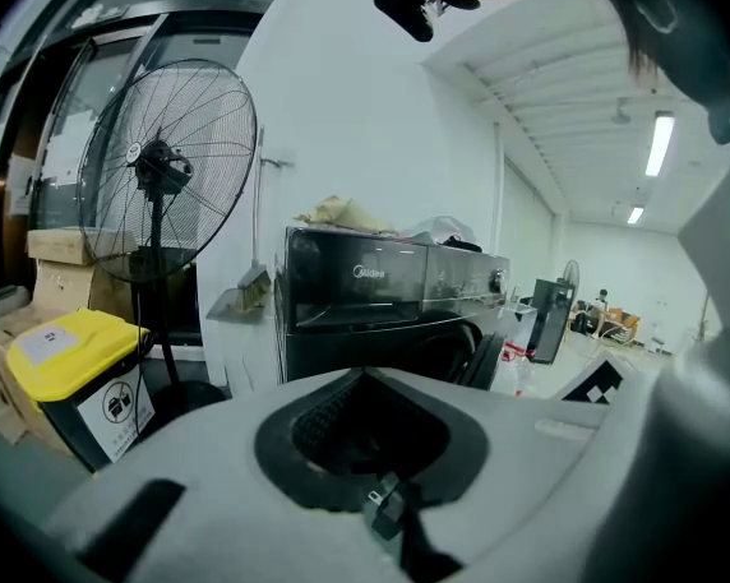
Q1. Can you tell how far the spot at pixel (387, 194) is from the camera?
A1. 1075 mm.

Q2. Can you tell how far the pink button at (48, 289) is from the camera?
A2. This image doesn't seem to have a pink button in it.

Q3. depth of the spot at pixel (491, 139)
A3. Estimated at 1459 mm.

